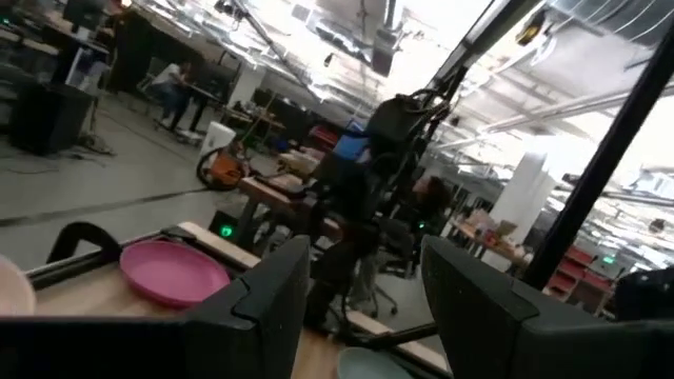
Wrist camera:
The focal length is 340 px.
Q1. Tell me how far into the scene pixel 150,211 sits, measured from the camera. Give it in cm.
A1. Around 302.3 centimeters.

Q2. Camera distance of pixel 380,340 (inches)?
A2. 29.2 inches or so.

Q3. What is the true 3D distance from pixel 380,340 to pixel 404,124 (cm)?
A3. Estimated: 51.7 centimeters.

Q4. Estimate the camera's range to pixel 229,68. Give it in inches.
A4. I'd estimate 218.5 inches.

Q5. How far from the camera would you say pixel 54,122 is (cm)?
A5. I'd say 298.6 centimeters.

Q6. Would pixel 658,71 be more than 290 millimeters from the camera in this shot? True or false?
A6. True

